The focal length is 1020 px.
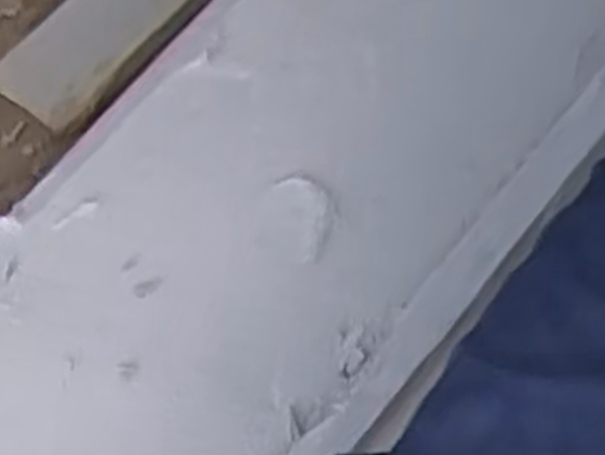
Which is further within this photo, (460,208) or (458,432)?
(460,208)

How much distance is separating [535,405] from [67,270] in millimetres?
238

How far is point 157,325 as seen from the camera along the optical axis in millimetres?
433

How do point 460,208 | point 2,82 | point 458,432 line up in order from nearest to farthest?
point 458,432 → point 460,208 → point 2,82

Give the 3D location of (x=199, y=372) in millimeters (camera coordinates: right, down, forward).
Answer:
(-43, 60, 421)

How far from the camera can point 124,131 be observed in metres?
0.481

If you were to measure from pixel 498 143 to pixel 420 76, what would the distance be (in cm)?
5.2

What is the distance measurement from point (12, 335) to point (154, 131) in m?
0.114

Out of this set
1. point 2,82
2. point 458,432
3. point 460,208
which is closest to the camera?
point 458,432

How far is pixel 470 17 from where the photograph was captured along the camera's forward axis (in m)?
0.496

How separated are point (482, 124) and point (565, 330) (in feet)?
0.639

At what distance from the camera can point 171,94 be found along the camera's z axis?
0.489 meters

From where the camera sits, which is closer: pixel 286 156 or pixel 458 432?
pixel 458 432

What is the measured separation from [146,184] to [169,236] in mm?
29

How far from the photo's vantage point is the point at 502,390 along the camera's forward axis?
11.09 inches

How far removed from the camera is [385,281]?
43.6 centimetres

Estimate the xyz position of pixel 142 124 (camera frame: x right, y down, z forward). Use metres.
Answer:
(-0.074, -0.047, 0.481)

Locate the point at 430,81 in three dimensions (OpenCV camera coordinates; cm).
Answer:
(5.9, -6.6, 48.1)

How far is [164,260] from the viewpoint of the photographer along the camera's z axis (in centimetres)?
44.6

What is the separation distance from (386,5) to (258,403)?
0.205 m

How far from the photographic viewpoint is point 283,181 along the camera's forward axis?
0.459 metres

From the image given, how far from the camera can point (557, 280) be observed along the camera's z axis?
0.959 ft
